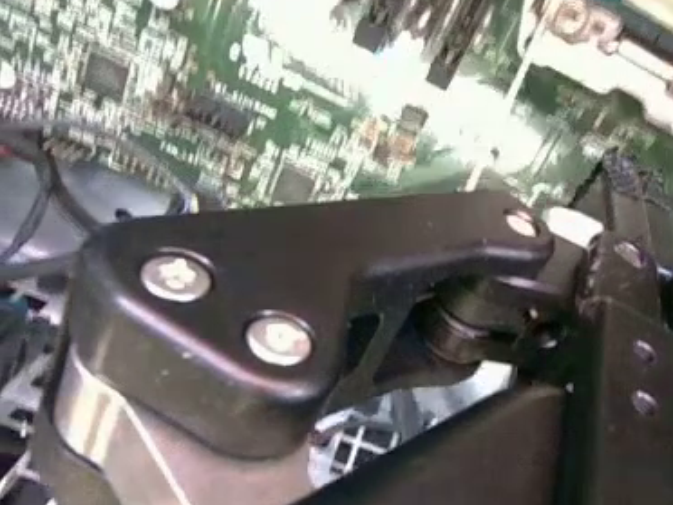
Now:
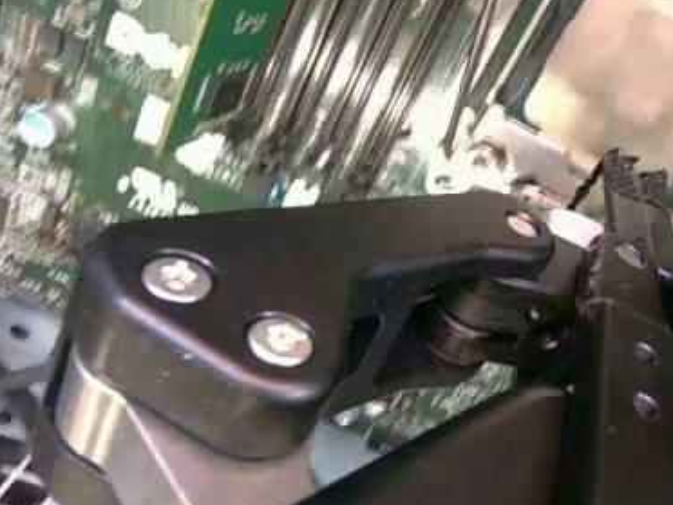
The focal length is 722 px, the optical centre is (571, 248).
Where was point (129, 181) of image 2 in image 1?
[239, 49]
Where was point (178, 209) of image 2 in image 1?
[282, 78]
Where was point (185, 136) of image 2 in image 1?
out of view
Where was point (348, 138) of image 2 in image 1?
out of view
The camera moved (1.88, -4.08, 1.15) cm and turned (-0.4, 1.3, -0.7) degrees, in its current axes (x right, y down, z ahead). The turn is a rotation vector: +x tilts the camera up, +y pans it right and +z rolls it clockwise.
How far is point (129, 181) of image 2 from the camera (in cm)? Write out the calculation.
In image 1: (239, 49)
Lens distortion: small
Corrected for the turn = (239, 49) rotated by (0.4, -1.3, 0.7) degrees = (221, 37)
Parallax in y = 37 - 181 = -144 px
Pixels from centre = 37 - 248 = -211 px
Depth = (focal length * move down - pixels from centre * move ahead) / parallax = (722 * (-4.08) - (-211) * 1.15) / (-144) = (-2945.76 - (-242.65)) / (-144) = -2703.11 / (-144) = 18.8 cm
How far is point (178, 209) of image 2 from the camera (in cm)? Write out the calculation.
In image 1: (282, 78)
Lens distortion: small
Corrected for the turn = (282, 78) rotated by (0.4, -1.3, 0.7) degrees = (264, 67)
Parallax in y = 67 - 209 = -142 px
Pixels from centre = 67 - 248 = -181 px
Depth = (focal length * move down - pixels from centre * move ahead) / parallax = (722 * (-4.08) - (-181) * 1.15) / (-142) = (-2945.76 - (-208.15)) / (-142) = -2737.61 / (-142) = 19.3 cm
